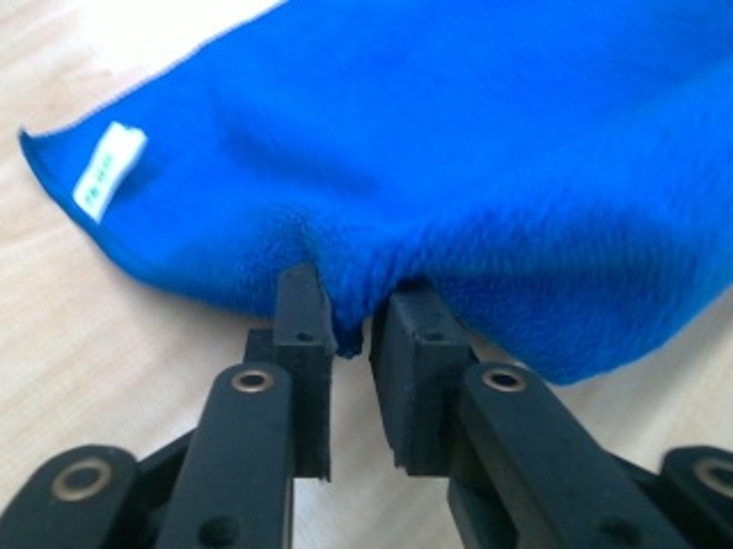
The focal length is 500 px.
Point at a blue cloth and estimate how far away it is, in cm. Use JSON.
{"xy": [516, 149], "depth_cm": 17.5}
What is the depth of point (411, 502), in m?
0.12
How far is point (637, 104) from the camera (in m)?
0.18
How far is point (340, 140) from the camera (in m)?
0.18
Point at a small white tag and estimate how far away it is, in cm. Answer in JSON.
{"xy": [122, 142], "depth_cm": 18.2}
